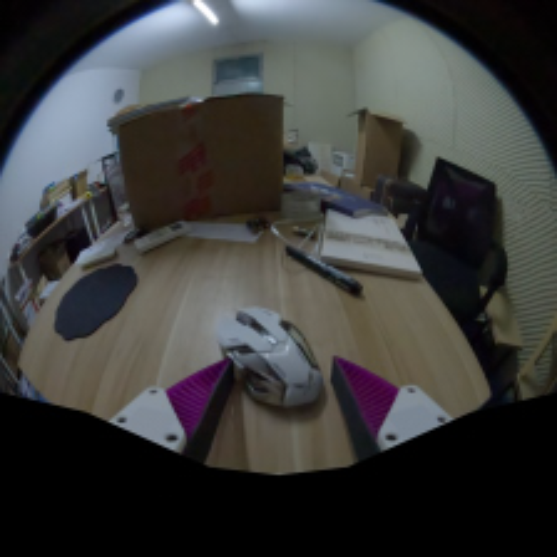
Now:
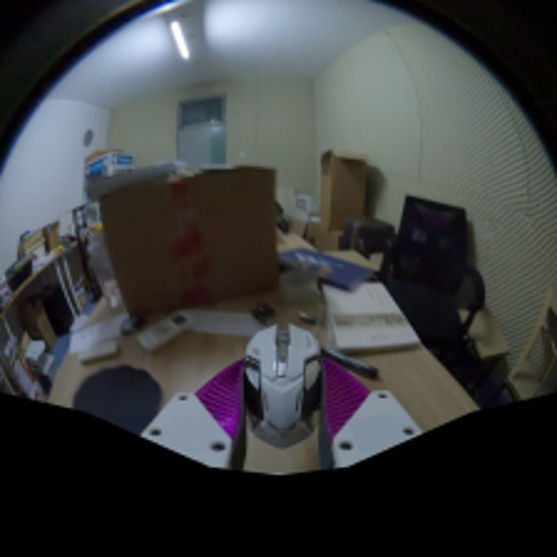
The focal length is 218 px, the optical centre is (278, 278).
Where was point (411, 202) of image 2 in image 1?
[442, 165]
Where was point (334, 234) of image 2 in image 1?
[366, 190]
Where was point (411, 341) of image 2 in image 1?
[411, 270]
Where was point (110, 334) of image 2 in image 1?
[114, 244]
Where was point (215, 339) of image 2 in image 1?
[203, 242]
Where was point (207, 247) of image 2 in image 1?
[211, 161]
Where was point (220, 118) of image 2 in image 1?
[257, 74]
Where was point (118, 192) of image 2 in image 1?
[135, 120]
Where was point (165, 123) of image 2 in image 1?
[200, 78]
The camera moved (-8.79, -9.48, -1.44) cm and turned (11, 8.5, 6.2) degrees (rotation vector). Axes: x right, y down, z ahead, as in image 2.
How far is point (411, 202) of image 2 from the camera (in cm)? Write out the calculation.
Same point in image 1: (442, 165)
Lens distortion: too large to triangulate
Estimated depth ~ 112.6 cm
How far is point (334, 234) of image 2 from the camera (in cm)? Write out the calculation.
Same point in image 1: (366, 190)
Lens distortion: too large to triangulate
Estimated depth ~ 207.7 cm
